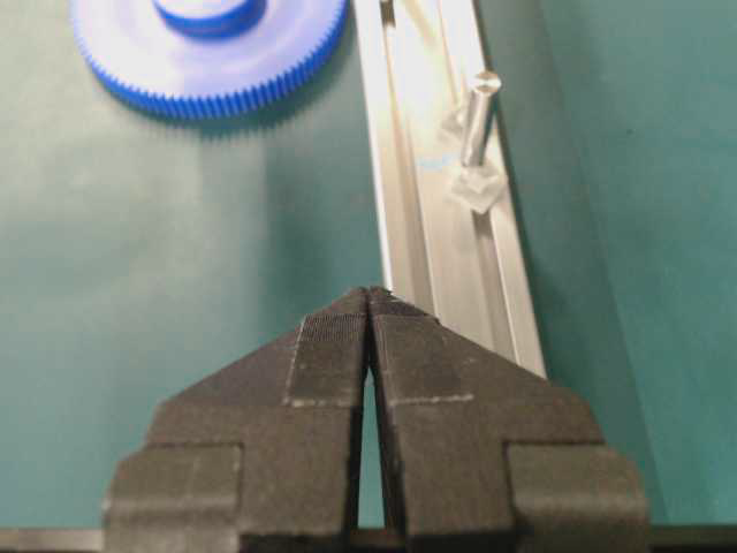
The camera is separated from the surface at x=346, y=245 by 0.357 m.
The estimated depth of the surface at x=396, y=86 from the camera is 0.378 m.
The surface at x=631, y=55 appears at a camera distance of 0.403 m.
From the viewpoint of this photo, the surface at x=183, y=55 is 0.404 m away.
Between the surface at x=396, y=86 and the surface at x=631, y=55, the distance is 0.132 m.
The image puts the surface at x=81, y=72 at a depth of 0.409 m.
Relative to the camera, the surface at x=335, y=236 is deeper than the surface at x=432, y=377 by 0.256 m.
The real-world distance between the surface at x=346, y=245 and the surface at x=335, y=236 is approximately 0.007 m.
